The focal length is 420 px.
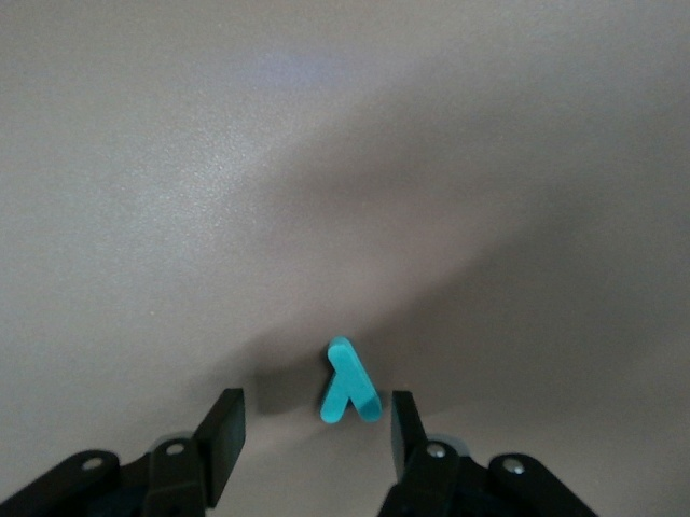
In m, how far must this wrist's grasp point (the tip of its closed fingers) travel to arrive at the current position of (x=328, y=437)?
0.02

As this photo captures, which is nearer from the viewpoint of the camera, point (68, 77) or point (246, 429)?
point (68, 77)

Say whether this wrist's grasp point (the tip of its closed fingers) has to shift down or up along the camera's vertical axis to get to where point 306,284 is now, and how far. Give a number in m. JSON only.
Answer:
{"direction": "up", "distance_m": 0.050}

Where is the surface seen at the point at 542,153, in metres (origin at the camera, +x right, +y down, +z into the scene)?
(0.071, -0.039, 0.151)

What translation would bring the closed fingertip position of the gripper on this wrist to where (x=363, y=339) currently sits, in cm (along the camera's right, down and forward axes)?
(1.7, -2.8, 0.1)

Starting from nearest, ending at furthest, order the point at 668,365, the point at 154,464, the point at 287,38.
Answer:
1. the point at 154,464
2. the point at 287,38
3. the point at 668,365

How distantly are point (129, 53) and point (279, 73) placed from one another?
54 millimetres

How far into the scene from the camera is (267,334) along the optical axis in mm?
165

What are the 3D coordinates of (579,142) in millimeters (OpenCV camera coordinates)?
(84, -43, 150)

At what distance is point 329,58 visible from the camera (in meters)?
0.15

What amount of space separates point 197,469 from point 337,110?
0.12 meters

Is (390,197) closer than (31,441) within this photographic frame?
Yes

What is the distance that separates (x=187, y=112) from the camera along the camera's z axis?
0.15 m

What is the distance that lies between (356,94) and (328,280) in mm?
69

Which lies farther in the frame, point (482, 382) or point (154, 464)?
point (482, 382)

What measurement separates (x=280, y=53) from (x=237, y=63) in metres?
0.02

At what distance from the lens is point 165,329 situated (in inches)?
6.52

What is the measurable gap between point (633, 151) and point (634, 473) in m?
0.13

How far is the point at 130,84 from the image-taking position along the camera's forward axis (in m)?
0.15

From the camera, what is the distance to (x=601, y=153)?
0.493 feet

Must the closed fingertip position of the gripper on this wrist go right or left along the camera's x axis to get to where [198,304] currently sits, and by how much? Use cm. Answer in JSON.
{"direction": "left", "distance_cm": 4.8}

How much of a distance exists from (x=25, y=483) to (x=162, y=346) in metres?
0.09

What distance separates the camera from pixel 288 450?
17.5 centimetres

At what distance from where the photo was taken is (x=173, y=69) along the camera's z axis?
14.7 centimetres

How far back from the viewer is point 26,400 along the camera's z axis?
0.566ft

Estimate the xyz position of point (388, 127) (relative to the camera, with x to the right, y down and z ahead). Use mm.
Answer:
(15, -48, 150)

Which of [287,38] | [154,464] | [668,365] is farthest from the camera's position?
[668,365]
